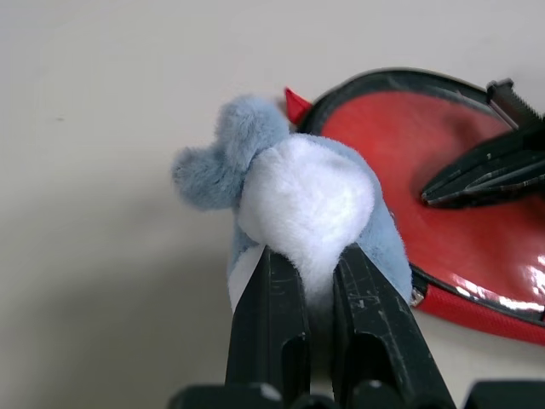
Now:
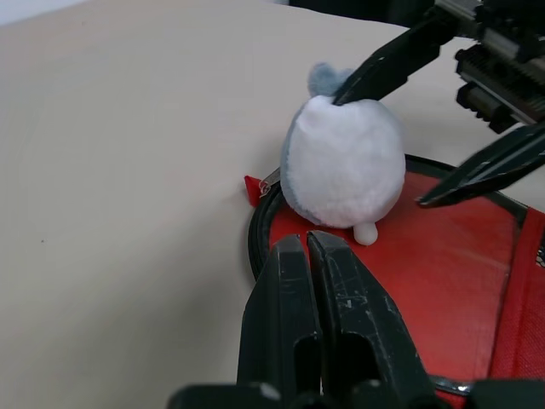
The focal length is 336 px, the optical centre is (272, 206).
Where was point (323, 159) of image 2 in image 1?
moved
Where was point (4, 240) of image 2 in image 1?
[13, 115]
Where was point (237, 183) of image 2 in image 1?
[276, 91]
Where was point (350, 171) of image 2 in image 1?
moved
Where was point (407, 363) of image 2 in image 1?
on the gripper
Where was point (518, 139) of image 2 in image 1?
on the gripper
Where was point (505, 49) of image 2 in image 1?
out of view
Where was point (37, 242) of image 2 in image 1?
[53, 122]
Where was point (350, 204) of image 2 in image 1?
moved
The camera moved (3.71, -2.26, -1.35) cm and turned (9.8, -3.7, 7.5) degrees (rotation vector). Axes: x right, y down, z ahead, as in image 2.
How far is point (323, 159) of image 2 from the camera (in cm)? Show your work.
Same point in image 1: it moved, so can't triangulate
Depth ≈ 18.1 cm
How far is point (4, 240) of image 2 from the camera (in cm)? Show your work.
Same point in image 1: (13, 115)
Lens distortion: small
Corrected for the turn = (13, 115) rotated by (-9.8, 3.7, -7.5) degrees = (46, 208)
Parallax in x = 46 - 4 = 42 px
Pixels from centre = 46 - 272 = -226 px
Depth = (focal length * move right - pixels from centre * move ahead) / parallax = (336 * 3.71 - (-226) * (-1.35)) / 42 = (1246.56 - 305.1) / 42 = 941.46 / 42 = 22.4 cm
